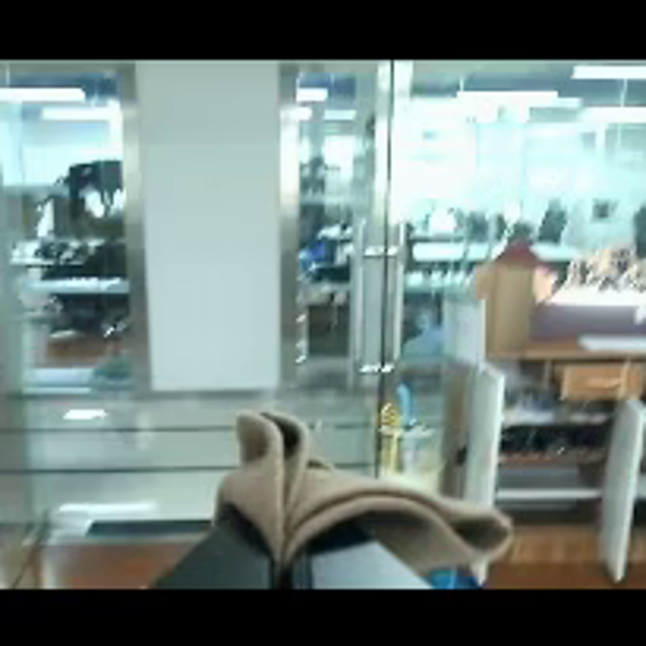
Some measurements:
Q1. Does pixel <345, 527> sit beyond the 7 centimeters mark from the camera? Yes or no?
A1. Yes

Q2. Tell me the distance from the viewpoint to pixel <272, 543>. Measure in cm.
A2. 15.0

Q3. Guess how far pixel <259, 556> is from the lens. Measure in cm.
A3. 14.4

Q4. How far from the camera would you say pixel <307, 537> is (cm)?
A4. 15.1

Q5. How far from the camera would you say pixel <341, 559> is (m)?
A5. 0.142

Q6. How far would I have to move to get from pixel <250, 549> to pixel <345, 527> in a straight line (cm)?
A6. 2.4

